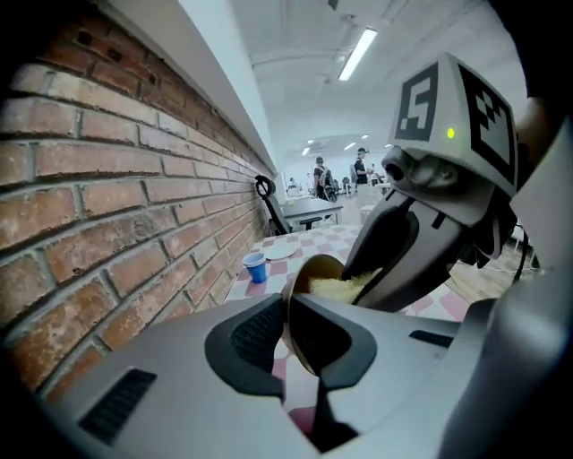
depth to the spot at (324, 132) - 3.0 meters
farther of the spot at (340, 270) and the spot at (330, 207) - the spot at (330, 207)
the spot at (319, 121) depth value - 2.8 meters
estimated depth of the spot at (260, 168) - 1.5 meters
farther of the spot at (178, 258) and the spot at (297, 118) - the spot at (297, 118)
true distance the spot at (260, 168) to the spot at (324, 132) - 2.7 meters
